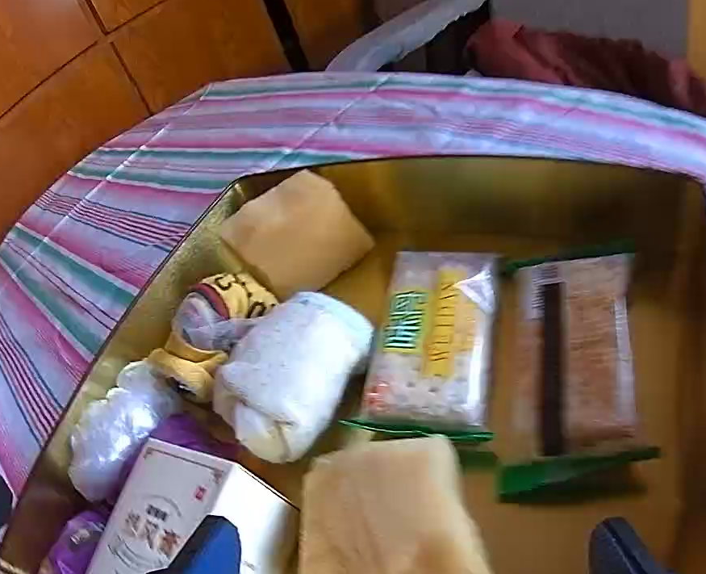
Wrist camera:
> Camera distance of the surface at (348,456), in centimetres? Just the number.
16.9
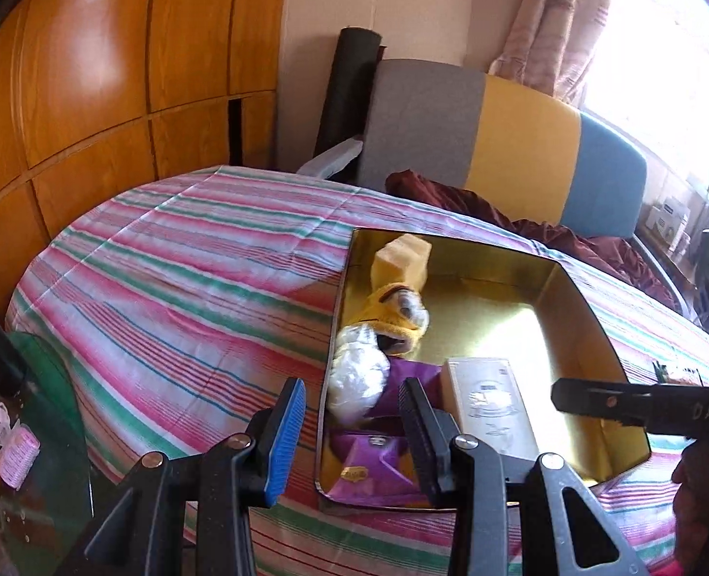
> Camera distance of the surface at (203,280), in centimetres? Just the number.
31.6
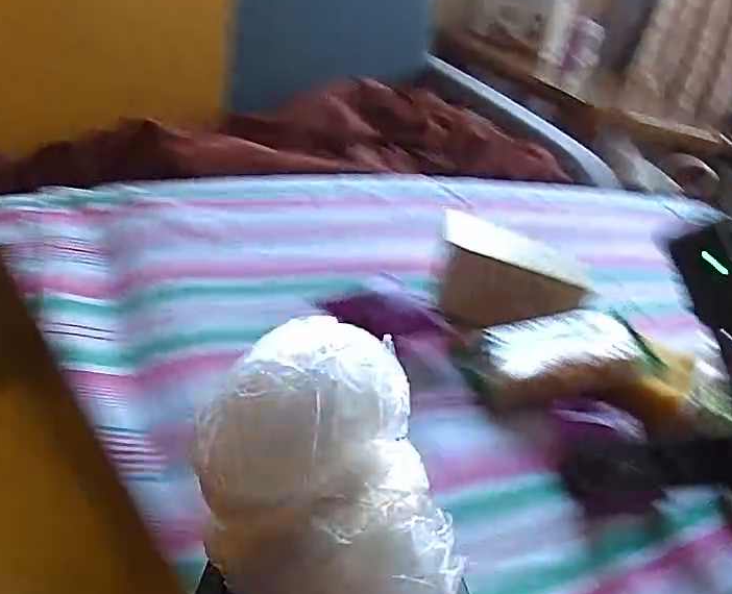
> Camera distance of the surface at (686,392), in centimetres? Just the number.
34.6
